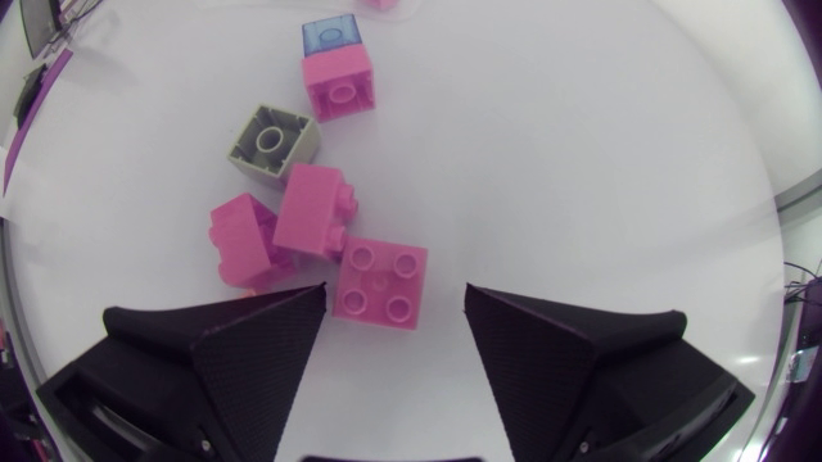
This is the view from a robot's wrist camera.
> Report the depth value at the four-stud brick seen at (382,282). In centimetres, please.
~10.5 cm
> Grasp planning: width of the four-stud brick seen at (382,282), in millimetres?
~31 mm
